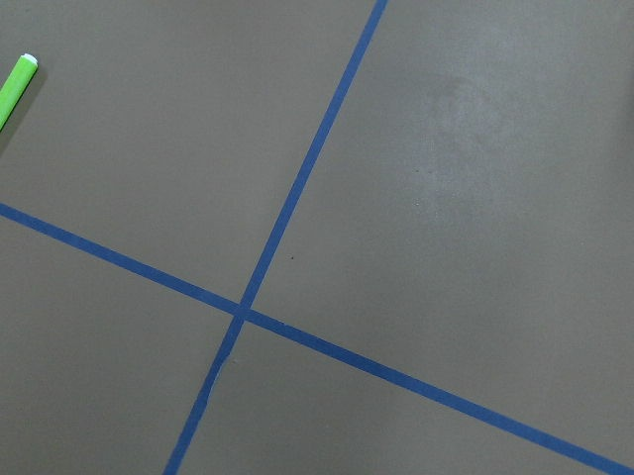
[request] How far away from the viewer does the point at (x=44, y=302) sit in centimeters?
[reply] 39.2 cm
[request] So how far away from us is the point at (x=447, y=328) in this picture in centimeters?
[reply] 36.7 cm
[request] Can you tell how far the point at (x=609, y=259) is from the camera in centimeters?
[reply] 37.0 cm
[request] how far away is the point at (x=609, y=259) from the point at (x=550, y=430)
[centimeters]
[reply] 14.5 cm
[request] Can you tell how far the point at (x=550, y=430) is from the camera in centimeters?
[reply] 34.7 cm
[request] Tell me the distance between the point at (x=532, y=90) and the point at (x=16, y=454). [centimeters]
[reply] 53.3 cm
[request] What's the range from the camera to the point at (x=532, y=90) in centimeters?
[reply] 40.5 cm
